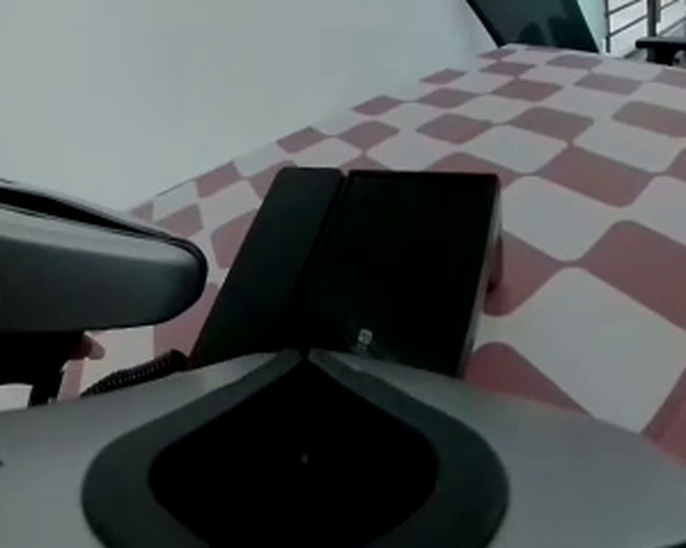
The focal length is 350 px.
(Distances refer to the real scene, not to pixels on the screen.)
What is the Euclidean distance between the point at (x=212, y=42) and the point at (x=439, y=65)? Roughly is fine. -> 85 cm.
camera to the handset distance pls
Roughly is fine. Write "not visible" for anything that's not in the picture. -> 17 cm.
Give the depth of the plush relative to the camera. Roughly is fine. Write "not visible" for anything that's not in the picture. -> not visible
